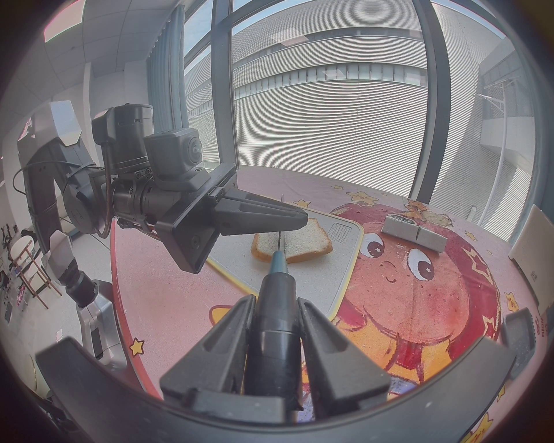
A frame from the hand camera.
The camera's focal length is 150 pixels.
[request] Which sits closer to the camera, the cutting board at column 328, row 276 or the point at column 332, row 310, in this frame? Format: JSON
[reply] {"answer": "point at column 332, row 310"}
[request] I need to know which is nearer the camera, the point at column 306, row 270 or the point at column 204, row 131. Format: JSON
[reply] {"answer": "point at column 306, row 270"}
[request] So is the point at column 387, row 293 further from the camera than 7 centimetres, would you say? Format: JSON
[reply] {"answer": true}
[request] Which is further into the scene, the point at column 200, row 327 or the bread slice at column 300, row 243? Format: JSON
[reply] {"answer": "bread slice at column 300, row 243"}
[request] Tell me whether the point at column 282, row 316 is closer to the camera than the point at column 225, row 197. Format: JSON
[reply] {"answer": true}
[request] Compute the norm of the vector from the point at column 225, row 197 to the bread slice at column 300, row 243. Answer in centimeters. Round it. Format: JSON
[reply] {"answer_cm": 11}
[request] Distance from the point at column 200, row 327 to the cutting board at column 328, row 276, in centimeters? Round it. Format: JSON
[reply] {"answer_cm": 14}
